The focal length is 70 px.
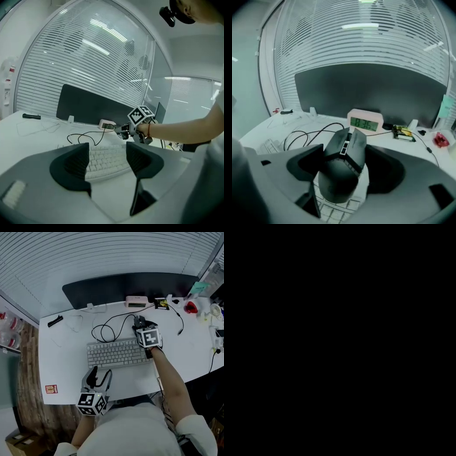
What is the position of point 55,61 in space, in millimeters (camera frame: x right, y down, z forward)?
(-377, -344, 292)

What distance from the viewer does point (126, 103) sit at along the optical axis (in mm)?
720

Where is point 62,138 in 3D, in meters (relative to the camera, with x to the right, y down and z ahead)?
(-0.230, 0.126, 0.253)

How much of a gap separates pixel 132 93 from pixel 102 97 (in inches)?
16.40

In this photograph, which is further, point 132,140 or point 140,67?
point 140,67

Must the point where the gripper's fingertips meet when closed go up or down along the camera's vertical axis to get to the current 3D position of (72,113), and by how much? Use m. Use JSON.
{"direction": "up", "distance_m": 0.045}

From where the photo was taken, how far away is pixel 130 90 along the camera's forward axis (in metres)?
0.71

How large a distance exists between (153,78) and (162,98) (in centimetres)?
61.4

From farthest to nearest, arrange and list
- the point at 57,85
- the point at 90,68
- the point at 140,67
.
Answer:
the point at 140,67 → the point at 90,68 → the point at 57,85

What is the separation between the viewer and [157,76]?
0.96 m

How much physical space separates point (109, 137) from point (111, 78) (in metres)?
0.49

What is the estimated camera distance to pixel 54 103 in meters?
0.36

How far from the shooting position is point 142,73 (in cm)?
75.8

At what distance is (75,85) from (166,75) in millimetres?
1845

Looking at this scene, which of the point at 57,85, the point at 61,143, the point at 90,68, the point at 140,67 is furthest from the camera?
the point at 140,67

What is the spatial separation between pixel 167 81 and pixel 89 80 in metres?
1.84

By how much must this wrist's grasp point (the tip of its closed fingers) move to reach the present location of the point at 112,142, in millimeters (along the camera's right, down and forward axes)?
(-2, 137, 272)

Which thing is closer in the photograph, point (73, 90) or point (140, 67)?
point (73, 90)

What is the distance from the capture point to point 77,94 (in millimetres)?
395

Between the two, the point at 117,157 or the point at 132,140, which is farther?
the point at 132,140

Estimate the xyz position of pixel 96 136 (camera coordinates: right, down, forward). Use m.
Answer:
(-0.099, 0.153, 0.393)

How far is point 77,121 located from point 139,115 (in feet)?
1.35

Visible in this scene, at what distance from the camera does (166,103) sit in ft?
4.88

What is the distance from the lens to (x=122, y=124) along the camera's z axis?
27.54 inches

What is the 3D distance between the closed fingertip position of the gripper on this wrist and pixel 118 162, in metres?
0.18

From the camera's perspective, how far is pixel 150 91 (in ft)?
2.98

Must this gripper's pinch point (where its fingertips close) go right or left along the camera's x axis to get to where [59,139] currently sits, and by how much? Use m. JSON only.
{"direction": "left", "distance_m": 0.238}
